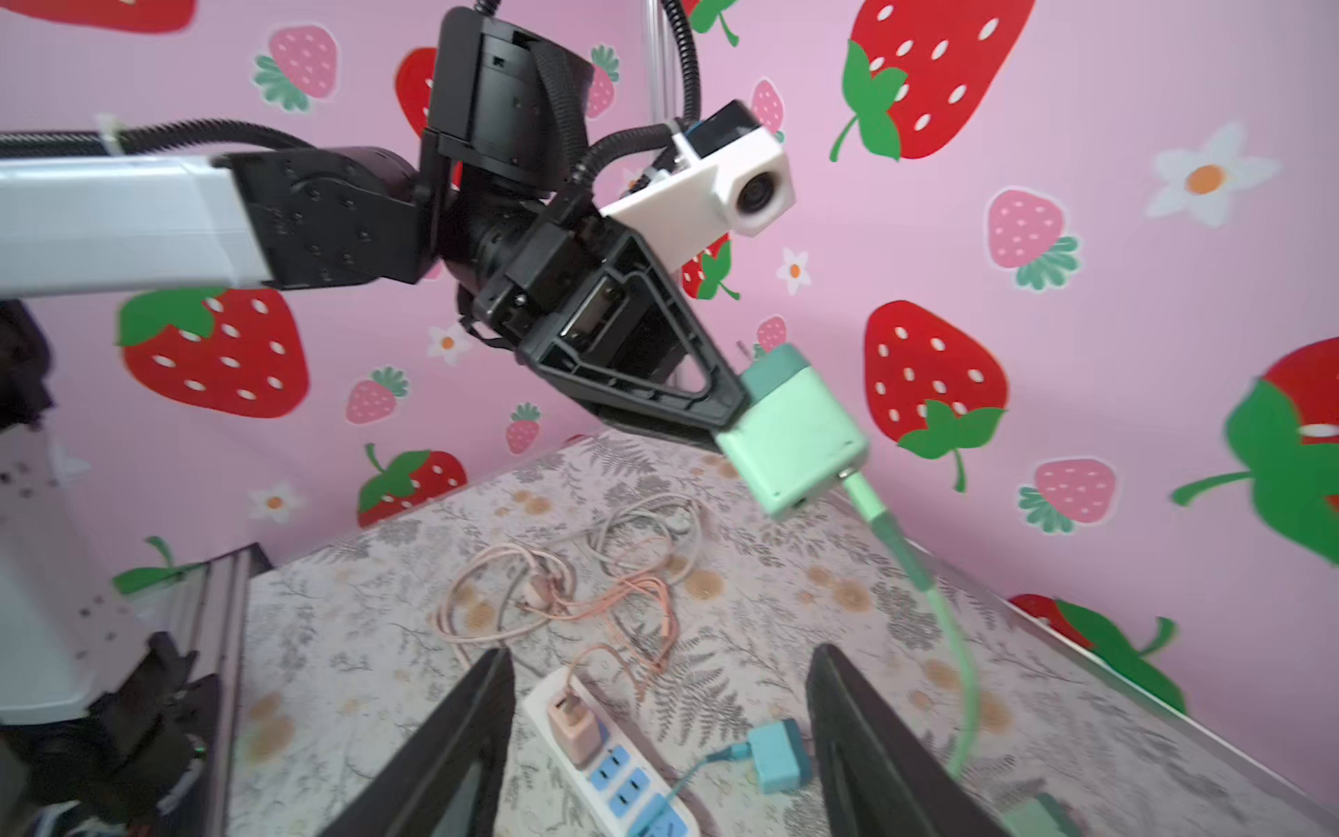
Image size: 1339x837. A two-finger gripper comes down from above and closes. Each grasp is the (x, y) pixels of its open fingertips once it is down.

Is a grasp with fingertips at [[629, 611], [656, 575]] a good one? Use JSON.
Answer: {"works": true}

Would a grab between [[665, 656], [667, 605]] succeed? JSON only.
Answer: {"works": false, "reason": "finger_hits_object"}

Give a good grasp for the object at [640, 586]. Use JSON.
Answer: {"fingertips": [[619, 614], [674, 580]]}

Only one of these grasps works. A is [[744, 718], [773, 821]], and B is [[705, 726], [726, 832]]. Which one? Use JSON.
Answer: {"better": "A", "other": "slips"}

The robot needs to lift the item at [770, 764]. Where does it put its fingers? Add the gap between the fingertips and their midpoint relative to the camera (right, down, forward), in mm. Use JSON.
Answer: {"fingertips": [[745, 728], [771, 809]], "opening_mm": 60, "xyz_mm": [83, 288, 402]}

